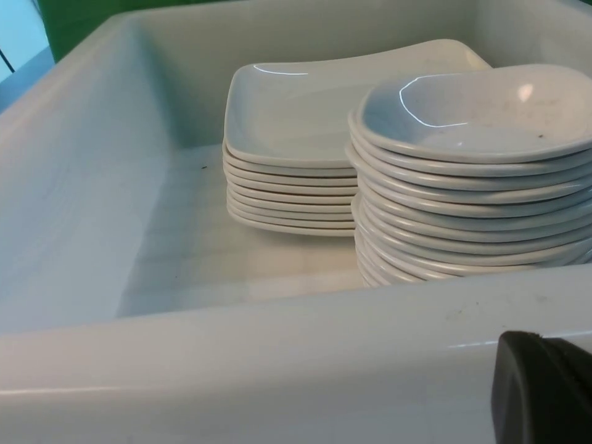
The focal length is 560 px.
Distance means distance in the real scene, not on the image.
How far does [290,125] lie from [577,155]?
27.8cm

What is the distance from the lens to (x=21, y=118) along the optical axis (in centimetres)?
33.4

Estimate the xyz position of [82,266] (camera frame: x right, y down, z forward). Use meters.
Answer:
(-0.134, 0.028, 0.360)

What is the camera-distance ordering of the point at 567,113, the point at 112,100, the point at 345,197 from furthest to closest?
the point at 112,100
the point at 345,197
the point at 567,113

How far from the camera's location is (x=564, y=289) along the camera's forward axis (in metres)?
0.150

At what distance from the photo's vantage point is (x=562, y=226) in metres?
0.231

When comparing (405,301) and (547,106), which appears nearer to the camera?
(405,301)

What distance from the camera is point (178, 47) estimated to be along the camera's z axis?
1.849 ft

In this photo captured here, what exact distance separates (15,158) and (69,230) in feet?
0.190

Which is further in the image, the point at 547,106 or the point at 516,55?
the point at 516,55

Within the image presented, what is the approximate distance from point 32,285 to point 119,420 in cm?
18.9

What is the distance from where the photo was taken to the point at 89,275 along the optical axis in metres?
0.367

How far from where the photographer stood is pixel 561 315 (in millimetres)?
142

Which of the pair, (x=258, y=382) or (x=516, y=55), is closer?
(x=258, y=382)

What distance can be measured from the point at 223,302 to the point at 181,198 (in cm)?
16.3

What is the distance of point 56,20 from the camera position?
58.8 cm

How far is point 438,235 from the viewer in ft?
0.784

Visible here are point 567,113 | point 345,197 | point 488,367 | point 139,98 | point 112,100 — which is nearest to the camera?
point 488,367

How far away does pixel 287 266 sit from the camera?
1.344ft

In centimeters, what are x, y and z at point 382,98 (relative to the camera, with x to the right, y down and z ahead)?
(4.8, -6.8, 30.6)

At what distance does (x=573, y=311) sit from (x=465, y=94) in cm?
19.9

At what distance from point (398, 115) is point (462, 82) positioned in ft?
0.154

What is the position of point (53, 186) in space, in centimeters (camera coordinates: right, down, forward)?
(-14.5, -2.1, 34.6)
